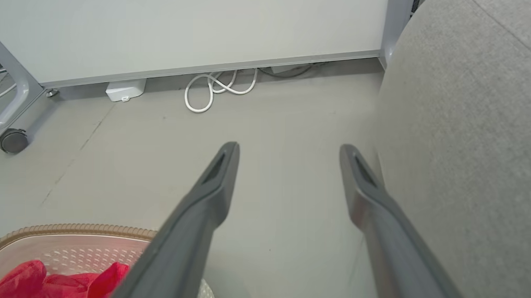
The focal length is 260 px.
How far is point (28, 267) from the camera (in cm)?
28.4
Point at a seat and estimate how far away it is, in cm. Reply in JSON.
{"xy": [496, 160], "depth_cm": 14.0}
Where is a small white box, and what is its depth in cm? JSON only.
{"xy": [124, 90], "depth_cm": 70.6}
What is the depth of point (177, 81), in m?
0.75
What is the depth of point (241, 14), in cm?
55.0
